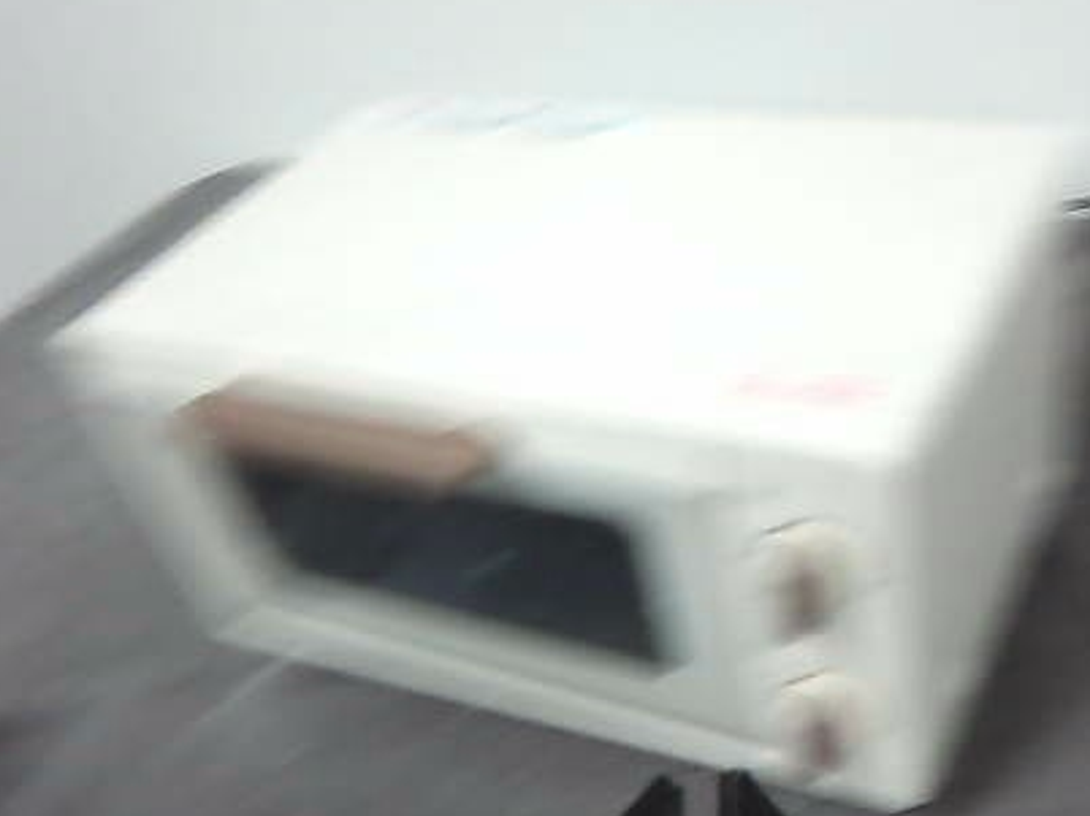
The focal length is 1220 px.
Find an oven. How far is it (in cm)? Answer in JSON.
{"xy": [622, 418], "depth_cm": 40.0}
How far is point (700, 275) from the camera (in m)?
0.453
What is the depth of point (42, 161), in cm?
119.7
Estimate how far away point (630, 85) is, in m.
0.880
